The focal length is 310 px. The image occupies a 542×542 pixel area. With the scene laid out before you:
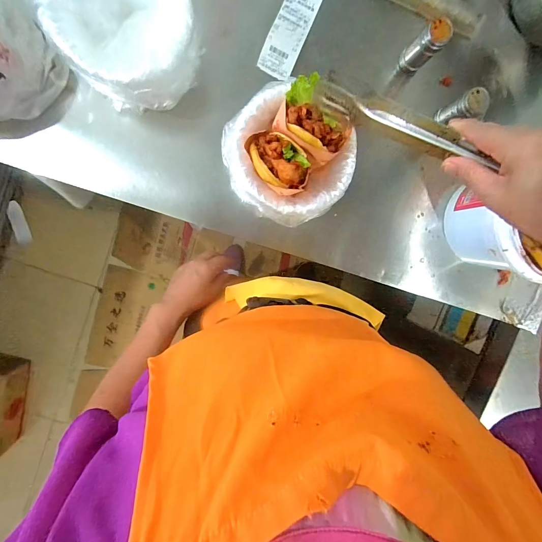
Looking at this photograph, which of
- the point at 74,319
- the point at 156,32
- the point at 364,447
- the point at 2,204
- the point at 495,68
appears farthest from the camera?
the point at 74,319

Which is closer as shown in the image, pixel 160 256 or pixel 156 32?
pixel 156 32

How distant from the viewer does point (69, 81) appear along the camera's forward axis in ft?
1.517

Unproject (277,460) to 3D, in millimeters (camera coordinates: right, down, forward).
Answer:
(4, 111, 179)

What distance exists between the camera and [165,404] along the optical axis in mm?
219

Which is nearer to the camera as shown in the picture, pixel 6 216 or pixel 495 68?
pixel 495 68

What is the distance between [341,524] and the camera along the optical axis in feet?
0.509

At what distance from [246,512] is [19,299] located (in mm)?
1498

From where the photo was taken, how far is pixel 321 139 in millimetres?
404

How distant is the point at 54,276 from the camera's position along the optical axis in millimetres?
1273

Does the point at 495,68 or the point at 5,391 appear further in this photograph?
the point at 5,391

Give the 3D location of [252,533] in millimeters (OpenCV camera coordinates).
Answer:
(-9, 126, 147)

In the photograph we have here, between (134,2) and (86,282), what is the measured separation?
1.134 m

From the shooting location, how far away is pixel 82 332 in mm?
1290

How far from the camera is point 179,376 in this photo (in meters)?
0.241

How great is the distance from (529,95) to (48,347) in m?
1.738

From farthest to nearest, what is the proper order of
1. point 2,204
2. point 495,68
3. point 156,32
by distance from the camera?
point 2,204 > point 495,68 > point 156,32

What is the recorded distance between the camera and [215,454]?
7.41 inches

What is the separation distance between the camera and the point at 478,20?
1.715ft

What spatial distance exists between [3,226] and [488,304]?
62.31 inches

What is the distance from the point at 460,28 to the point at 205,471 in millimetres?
732

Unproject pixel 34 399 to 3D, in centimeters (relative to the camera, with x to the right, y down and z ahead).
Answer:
(-96.8, 52.8, 125.1)
